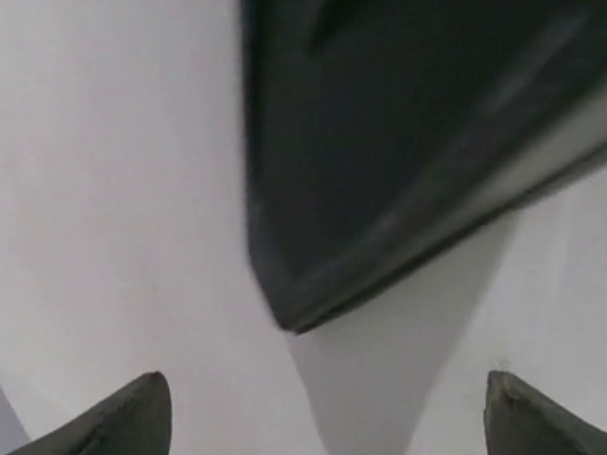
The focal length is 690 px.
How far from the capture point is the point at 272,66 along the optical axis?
7.3cm

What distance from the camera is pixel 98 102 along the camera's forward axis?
0.308 metres

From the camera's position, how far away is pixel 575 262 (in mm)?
183

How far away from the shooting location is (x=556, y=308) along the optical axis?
0.619 ft

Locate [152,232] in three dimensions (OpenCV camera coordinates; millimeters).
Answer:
(-65, 3, 303)

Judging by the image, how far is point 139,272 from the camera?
0.317 m

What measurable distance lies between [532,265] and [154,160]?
166 mm

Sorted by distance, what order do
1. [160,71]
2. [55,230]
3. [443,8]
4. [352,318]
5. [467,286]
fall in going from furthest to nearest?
[55,230]
[160,71]
[352,318]
[467,286]
[443,8]

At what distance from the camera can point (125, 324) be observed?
33.3 cm

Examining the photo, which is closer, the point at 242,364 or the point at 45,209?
the point at 242,364

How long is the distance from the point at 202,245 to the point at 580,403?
0.520 ft

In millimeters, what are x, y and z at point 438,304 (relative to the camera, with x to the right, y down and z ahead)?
(43, 24, 214)

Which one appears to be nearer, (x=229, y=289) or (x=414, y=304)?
(x=414, y=304)

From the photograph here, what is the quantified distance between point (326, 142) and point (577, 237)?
133 millimetres

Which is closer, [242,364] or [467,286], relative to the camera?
[467,286]

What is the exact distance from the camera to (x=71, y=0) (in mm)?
304

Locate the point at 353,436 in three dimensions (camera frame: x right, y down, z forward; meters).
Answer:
(0.019, 0.078, 0.250)

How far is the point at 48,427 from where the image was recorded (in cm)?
41.7

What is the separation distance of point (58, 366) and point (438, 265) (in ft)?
0.858

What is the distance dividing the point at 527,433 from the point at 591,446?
0.042 ft

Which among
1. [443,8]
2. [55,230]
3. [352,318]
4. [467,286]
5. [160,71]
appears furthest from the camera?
[55,230]

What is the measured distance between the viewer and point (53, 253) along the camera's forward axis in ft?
1.191

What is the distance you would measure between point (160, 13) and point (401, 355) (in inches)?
6.14
